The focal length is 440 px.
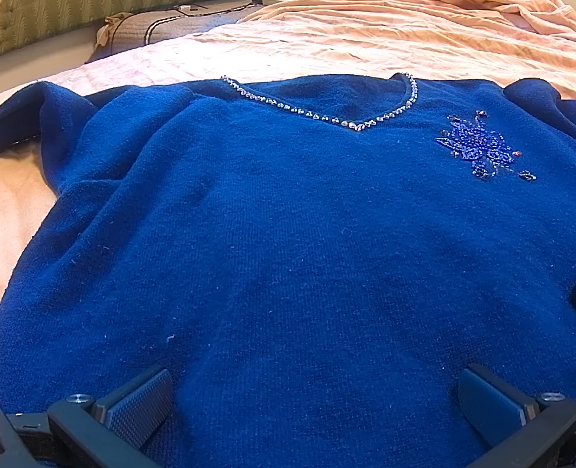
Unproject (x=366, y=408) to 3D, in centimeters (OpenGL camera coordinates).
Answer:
(2.4, -5.5, -13.1)

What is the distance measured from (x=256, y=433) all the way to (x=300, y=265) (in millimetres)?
81

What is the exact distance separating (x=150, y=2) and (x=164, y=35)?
19.44 inches

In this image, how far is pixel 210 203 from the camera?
232 mm

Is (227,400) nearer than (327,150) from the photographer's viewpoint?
Yes

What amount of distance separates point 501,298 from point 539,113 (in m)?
0.25

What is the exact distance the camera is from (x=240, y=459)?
11.5 cm

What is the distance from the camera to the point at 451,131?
321 millimetres

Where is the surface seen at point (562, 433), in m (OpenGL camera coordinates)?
(0.055, -0.040, -0.071)

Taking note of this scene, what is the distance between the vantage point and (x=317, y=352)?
151 millimetres

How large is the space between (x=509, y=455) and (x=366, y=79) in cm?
37.1

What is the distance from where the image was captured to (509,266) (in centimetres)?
18.5

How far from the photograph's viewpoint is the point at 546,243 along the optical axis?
20.0 centimetres

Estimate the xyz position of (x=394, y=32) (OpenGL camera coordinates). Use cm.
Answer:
(16.1, 31.8, -63.2)

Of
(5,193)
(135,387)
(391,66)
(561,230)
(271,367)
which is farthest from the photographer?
(391,66)

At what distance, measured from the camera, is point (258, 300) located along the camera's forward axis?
0.17 m

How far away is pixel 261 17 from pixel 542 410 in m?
0.87

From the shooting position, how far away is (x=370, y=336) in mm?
156

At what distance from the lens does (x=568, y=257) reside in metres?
0.19

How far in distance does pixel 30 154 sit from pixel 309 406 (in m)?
0.31

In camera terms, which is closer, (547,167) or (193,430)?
(193,430)

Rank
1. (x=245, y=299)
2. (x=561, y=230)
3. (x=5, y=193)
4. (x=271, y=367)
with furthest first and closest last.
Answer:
(x=5, y=193), (x=561, y=230), (x=245, y=299), (x=271, y=367)
